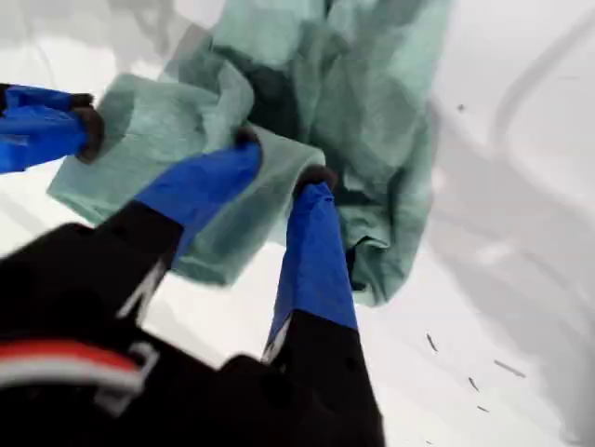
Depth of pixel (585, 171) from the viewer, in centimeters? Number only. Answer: 19.5
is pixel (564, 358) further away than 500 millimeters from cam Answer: No
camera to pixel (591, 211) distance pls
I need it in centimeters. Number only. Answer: 20.2
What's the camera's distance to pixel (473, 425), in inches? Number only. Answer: 11.7
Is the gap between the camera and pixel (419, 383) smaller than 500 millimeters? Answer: Yes
